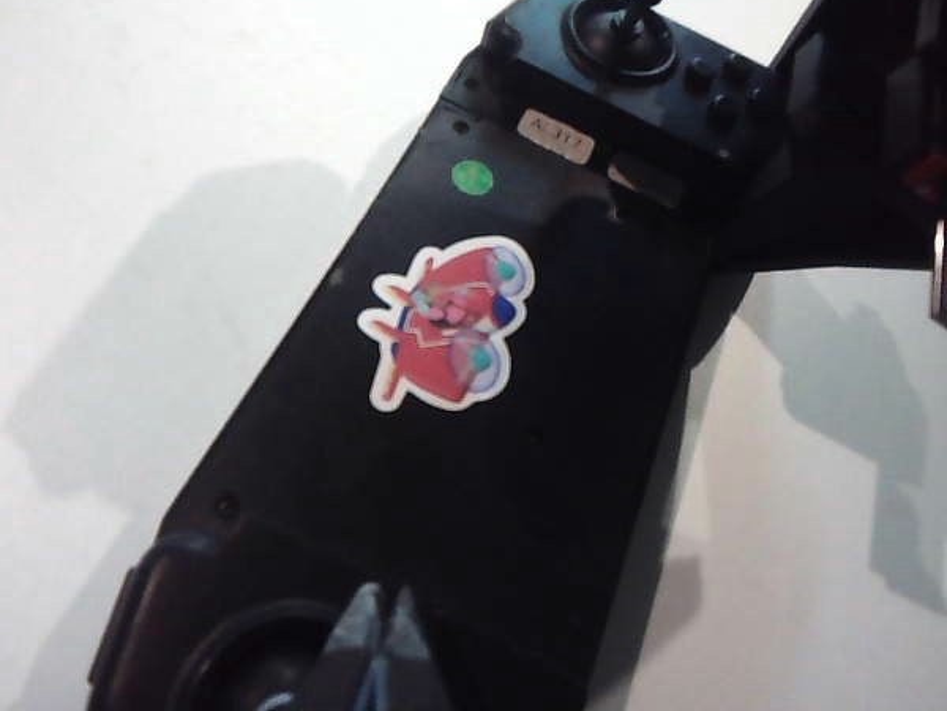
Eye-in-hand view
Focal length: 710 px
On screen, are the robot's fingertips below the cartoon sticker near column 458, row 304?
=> yes
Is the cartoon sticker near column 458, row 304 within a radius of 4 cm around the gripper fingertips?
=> no
